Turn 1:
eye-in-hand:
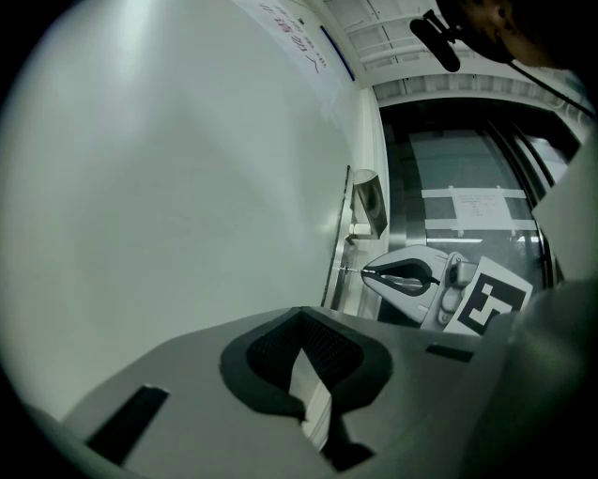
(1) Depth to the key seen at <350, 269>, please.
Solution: approximately 218 millimeters
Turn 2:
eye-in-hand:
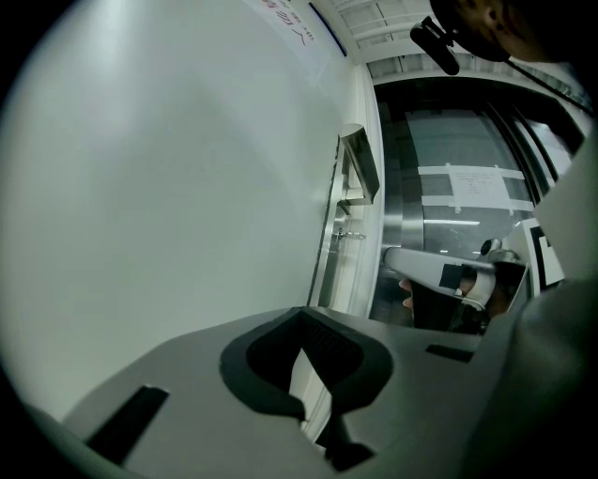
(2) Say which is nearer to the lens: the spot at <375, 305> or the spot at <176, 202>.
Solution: the spot at <176, 202>
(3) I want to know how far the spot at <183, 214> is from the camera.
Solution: approximately 68 millimeters
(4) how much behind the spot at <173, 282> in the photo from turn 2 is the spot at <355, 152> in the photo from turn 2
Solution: approximately 55 millimeters
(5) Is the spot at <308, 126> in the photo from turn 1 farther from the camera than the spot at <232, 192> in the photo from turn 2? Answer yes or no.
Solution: yes
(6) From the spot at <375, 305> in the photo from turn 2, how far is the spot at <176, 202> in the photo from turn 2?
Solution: approximately 546 millimeters
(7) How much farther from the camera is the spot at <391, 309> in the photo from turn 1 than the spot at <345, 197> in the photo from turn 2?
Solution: 205 millimeters
